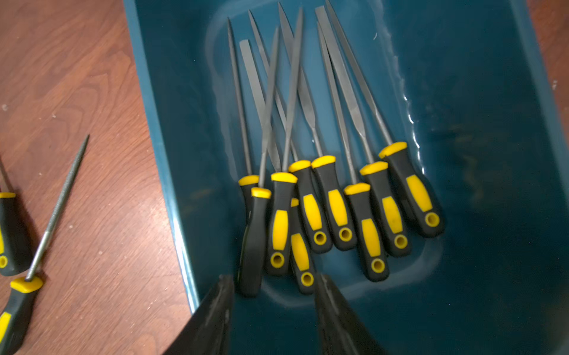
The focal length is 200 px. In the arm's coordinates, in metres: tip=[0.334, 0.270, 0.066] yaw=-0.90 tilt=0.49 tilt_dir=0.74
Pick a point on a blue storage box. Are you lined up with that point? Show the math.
Blue storage box: at (492, 92)
Spot straight below the gripper: (281, 264)
Error right in the image ≈ 0.104 m
Error up in the image ≈ 0.090 m
Image right, in the arm's axes = (cos(yaw), sin(yaw)) = (cos(-0.90), sin(-0.90)) = (0.622, -0.783)
Image up, in the arm's axes = (-sin(yaw), cos(yaw)) = (0.783, 0.622)
Move = error right × image right + error up × image up = 0.104 × (0.622, -0.783) + 0.090 × (0.783, 0.622) = (0.135, -0.025) m
New position = tip + move = (0.334, 0.270) + (0.135, -0.025) = (0.469, 0.245) m
Distance to move = √(0.135² + (-0.025)²) = 0.137 m
Lined up (within 0.02 m)? 0.137 ≥ 0.02, so no
